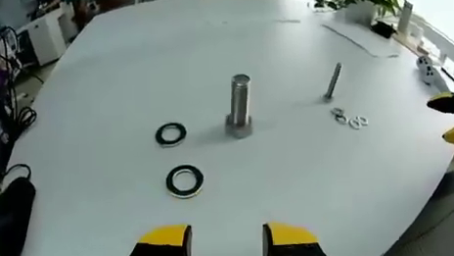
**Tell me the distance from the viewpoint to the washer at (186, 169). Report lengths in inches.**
8.0 inches.

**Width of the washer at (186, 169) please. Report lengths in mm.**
My estimate is 35 millimeters.

